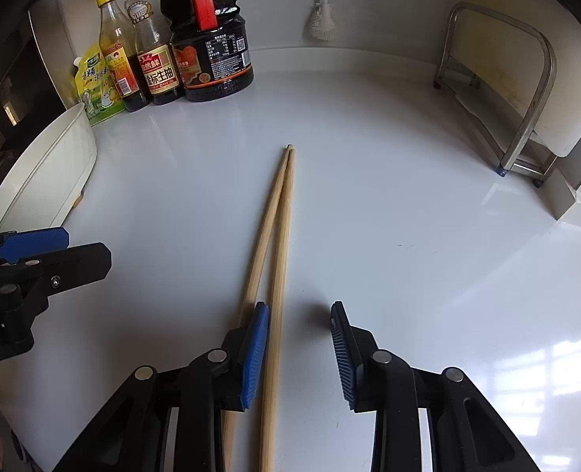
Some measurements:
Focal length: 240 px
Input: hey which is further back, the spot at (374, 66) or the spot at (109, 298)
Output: the spot at (374, 66)
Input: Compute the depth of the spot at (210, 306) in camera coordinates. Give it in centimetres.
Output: about 13.1 centimeters
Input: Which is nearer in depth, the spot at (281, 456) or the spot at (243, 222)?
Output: the spot at (281, 456)
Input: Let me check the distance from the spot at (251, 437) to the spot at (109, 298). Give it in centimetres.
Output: about 13.5 centimeters
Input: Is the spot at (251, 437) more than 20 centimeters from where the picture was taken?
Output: no
